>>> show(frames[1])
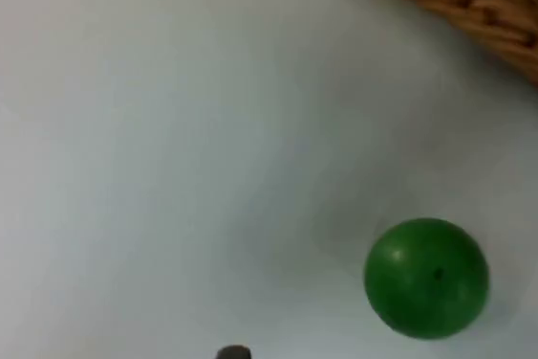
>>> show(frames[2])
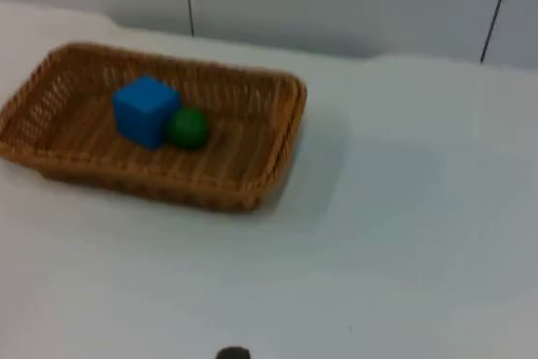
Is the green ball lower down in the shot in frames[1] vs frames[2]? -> Yes.
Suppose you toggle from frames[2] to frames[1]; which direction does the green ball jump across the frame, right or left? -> Right.
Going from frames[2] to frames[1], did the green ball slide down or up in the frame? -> Down.
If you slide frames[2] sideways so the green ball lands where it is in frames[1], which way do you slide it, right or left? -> Right.
